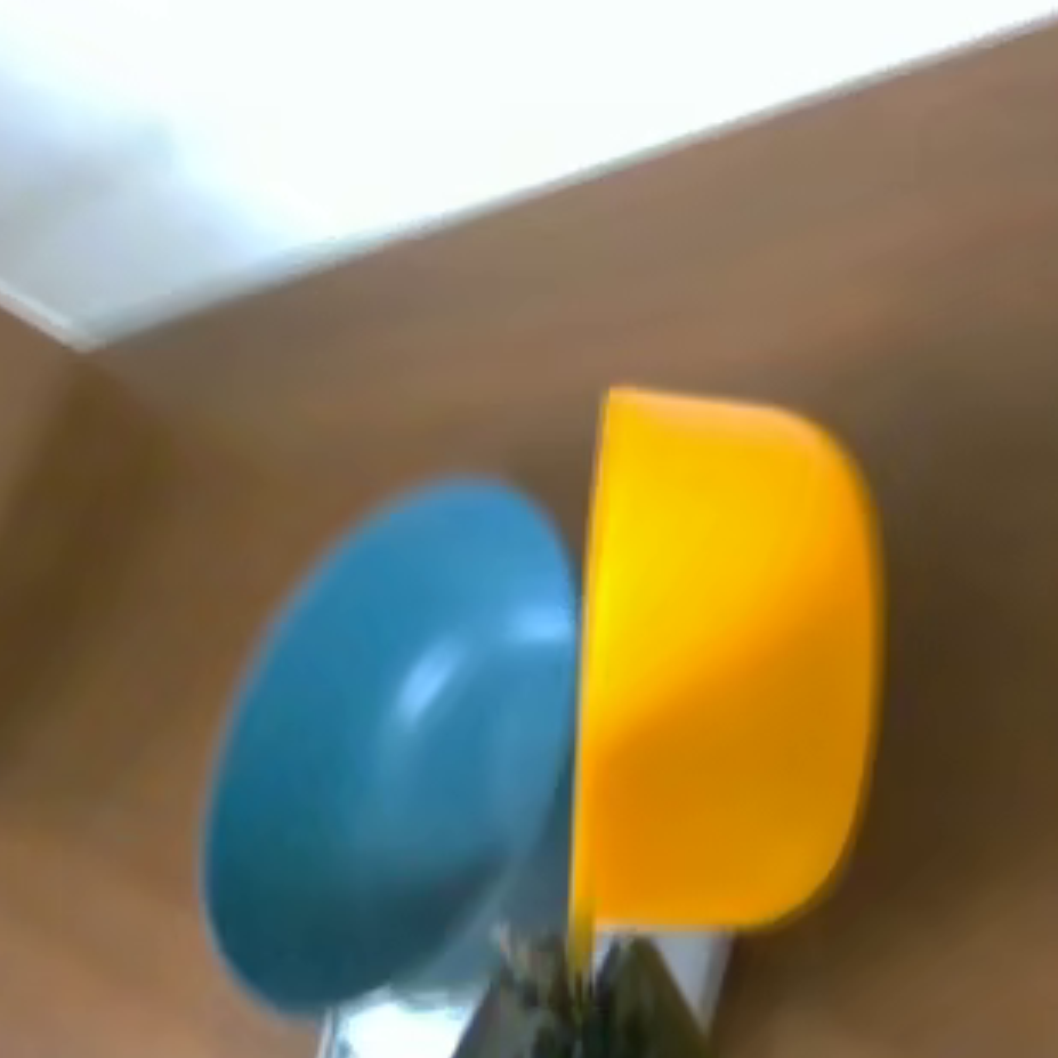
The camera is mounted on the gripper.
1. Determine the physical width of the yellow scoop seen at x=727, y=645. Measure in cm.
roughly 2.6 cm
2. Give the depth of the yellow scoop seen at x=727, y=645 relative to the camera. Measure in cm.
9.5 cm or so.
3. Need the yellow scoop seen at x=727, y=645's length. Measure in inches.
1.9 in or so.
